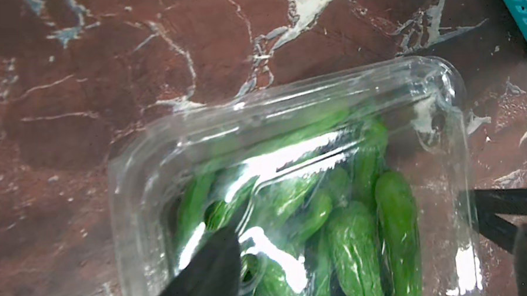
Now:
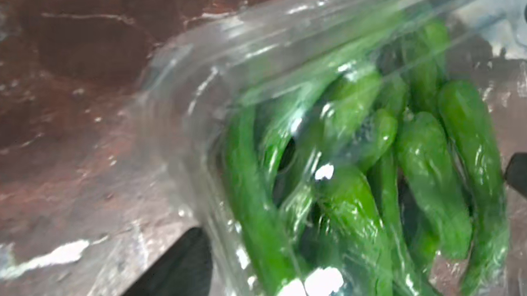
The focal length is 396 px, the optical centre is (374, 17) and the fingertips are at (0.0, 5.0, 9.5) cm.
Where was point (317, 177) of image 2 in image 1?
[254, 250]
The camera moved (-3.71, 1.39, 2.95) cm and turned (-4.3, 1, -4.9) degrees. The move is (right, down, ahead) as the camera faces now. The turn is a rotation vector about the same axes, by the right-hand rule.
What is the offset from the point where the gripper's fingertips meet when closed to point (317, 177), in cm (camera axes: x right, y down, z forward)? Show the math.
Match in image 1: (254, 250)
Lens distortion: small
Corrected for the turn = (254, 250) rotated by (4.3, -1, 4.9) degrees = (234, 202)
Parallax in x = 234 − 317 = -83 px
Pixels from centre = 234 − 374 = -140 px
Depth = (focal length × move right − pixels from centre × move ahead) / parallax = (396 × (-3.71) − (-140) × 2.95) / (-83) = (-1469.16 − (-413)) / (-83) = -1056.16 / (-83) = 12.7 cm
Right of the camera ≈ -1.8 cm
Down from the camera ≈ 4.8 cm
From the fingertips = (right, down, depth) − fingertips = (-1.8, 4.8, 12.7) − (0.0, 5.0, 9.5) = (-1.8, -0.2, 3.2) cm
If I closed now, would that point be between the fingertips? no
